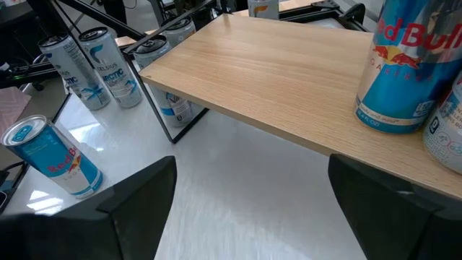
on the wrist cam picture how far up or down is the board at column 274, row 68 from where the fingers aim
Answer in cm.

Around 2.4 centimeters up, I think.

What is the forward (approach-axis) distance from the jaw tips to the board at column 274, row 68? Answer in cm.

I'd say 18.5 centimeters.

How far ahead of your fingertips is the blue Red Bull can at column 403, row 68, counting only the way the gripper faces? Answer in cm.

6.0 centimeters from the fingertips.

